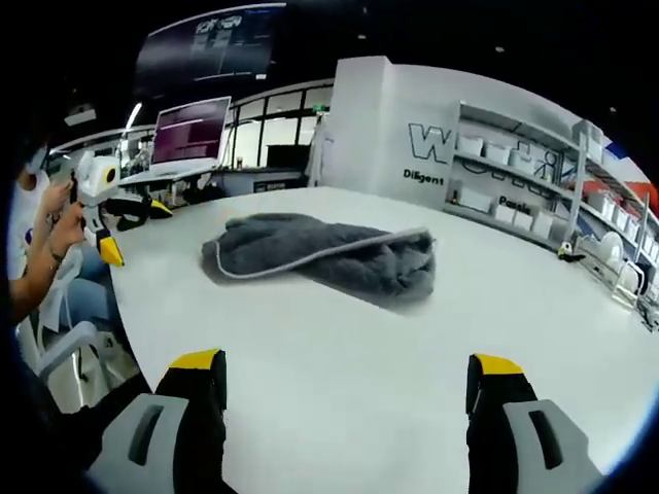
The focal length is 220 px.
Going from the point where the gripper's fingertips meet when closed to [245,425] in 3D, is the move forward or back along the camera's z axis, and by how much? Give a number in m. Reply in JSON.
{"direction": "back", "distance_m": 0.027}

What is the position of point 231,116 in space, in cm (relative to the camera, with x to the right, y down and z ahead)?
(-283.5, -361.5, 419.8)

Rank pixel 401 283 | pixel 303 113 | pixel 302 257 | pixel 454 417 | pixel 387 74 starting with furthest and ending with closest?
1. pixel 303 113
2. pixel 387 74
3. pixel 302 257
4. pixel 401 283
5. pixel 454 417

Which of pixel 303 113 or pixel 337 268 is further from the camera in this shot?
pixel 303 113

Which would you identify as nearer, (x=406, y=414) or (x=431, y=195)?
(x=406, y=414)

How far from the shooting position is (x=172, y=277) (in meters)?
0.233

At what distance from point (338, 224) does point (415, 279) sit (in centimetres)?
13.7

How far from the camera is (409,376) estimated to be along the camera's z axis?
0.158 m

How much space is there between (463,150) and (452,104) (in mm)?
857

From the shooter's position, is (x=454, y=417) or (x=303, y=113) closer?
(x=454, y=417)

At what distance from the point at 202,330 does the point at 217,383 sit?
122 mm

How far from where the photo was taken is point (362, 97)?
7.417 ft

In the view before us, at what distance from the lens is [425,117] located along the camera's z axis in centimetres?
219.8

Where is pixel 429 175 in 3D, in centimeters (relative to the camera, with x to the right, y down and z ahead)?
(111.0, -103.1, 244.5)

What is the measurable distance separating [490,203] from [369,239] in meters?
2.383

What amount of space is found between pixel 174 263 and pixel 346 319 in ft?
0.888

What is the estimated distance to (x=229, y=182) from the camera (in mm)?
2240

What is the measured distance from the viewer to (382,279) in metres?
0.246

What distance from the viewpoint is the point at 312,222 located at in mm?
429

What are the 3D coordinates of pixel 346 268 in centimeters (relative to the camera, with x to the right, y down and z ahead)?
(0.6, 1.3, 26.8)

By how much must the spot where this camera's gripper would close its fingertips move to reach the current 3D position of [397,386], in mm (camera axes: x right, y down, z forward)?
(34, 48, 21)

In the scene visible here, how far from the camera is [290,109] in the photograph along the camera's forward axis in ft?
11.478

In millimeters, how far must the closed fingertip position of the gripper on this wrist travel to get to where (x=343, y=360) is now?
54

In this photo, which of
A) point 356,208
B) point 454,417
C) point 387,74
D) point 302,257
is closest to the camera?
point 454,417

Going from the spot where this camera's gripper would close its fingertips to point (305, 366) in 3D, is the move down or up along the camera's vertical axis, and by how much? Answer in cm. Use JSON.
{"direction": "down", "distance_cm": 3.3}

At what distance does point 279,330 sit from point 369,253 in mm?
149

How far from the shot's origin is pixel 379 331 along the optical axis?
209 millimetres
